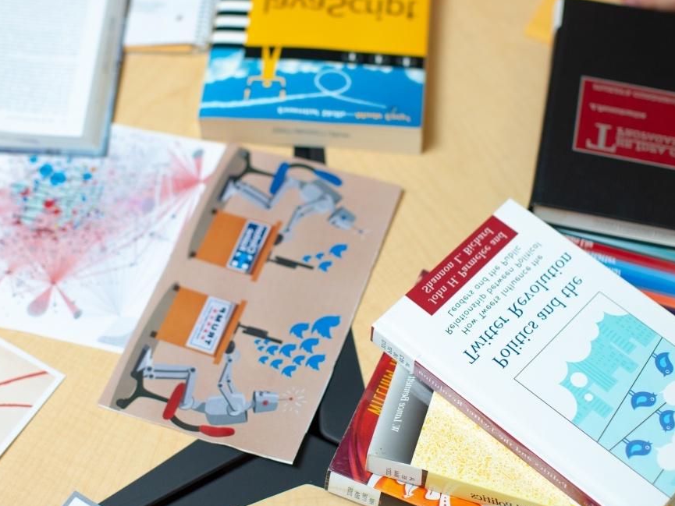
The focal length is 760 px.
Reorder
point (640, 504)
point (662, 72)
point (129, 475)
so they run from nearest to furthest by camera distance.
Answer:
point (640, 504) → point (129, 475) → point (662, 72)

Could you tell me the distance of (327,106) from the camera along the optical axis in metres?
0.85

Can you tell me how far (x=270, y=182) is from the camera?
84 centimetres

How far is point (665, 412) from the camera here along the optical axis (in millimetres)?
612

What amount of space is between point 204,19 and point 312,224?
12.6 inches

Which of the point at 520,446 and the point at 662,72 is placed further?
the point at 662,72

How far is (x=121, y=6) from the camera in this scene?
94 centimetres

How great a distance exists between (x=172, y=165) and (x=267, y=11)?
0.22 meters

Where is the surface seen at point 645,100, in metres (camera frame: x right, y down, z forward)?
(0.33, -0.16, 0.81)

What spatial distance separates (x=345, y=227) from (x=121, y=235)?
24 centimetres

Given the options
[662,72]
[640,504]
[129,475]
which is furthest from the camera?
[662,72]

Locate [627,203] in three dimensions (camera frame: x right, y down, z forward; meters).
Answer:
(0.29, -0.05, 0.76)

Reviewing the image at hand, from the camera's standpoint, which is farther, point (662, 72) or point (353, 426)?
point (662, 72)

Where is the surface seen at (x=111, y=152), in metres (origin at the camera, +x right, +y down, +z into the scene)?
(-0.26, -0.12, 0.86)

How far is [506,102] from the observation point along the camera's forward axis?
0.91 m

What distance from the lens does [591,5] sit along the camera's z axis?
865 millimetres

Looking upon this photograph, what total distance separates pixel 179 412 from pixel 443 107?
0.46m

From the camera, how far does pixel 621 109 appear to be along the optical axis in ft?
2.65

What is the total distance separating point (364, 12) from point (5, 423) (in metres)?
0.60

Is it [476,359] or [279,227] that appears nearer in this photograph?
[476,359]

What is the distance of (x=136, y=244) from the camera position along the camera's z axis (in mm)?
799

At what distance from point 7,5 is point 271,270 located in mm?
464

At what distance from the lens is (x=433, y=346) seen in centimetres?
63
